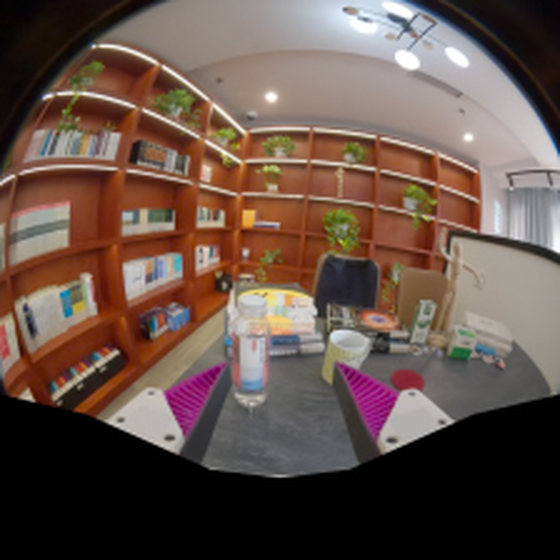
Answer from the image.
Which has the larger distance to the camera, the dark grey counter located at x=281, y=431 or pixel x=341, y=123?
pixel x=341, y=123
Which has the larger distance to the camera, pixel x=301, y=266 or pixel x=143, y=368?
pixel x=301, y=266
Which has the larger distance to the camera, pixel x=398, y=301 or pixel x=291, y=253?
pixel x=291, y=253
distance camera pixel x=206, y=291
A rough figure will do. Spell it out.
two hundred seventy-nine centimetres
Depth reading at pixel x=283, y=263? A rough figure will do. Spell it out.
two hundred seventy-seven centimetres
